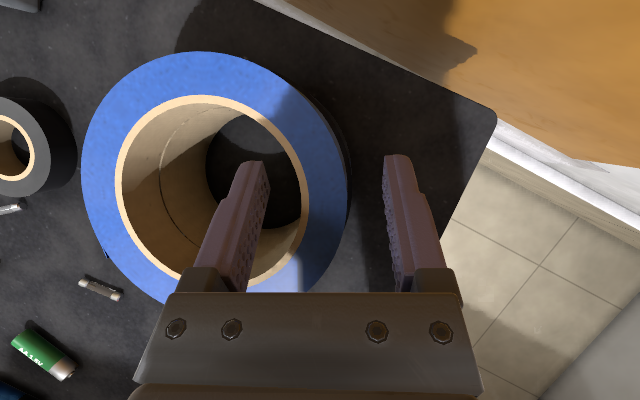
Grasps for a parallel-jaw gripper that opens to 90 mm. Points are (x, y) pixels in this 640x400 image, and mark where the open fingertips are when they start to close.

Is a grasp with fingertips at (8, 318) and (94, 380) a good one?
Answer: Yes

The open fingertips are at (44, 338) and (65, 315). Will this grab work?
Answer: No

